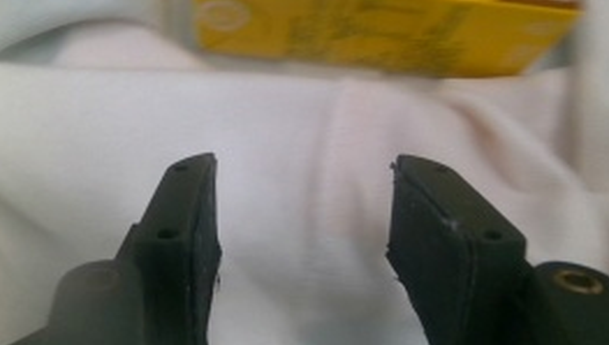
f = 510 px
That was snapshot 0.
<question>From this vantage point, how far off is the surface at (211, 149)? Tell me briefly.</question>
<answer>The camera is 12.8 cm from the surface at (211, 149).</answer>
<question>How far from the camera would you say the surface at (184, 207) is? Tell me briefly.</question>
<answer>7.7 cm or so.</answer>
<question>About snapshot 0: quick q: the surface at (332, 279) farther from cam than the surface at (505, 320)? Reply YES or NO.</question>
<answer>YES</answer>
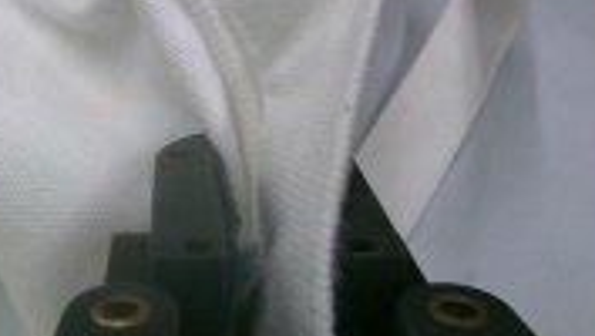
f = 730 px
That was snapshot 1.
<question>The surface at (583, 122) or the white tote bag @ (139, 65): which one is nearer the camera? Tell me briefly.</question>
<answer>The white tote bag @ (139, 65), by the look of it.</answer>
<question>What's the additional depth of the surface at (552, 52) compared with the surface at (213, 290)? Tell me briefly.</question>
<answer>That's about 18.2 cm.</answer>
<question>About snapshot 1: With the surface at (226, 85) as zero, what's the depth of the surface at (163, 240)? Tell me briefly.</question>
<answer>Approximately -2.4 cm.</answer>
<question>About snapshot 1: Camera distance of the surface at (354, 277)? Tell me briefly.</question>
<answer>Maybe 8.0 cm.</answer>
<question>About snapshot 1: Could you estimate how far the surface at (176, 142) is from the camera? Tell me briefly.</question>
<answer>It's roughly 10.3 cm from the lens.</answer>
